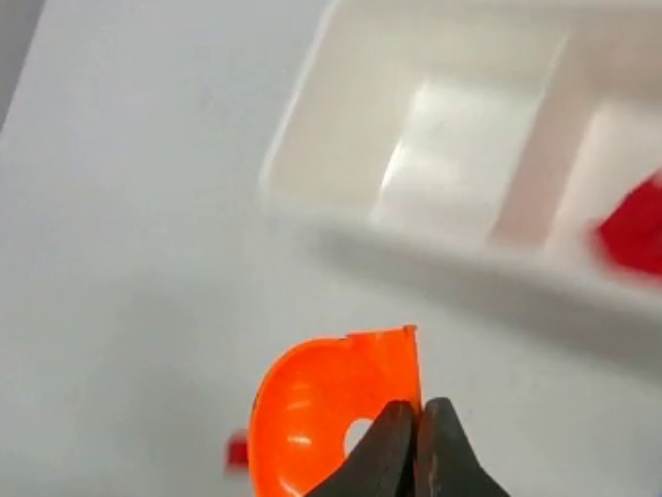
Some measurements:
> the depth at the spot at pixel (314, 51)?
roughly 34.2 centimeters
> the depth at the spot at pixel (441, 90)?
roughly 35.7 centimeters
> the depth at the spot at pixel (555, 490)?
roughly 26.5 centimeters
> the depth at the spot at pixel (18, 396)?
roughly 52.6 centimeters
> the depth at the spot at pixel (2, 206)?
roughly 62.4 centimeters
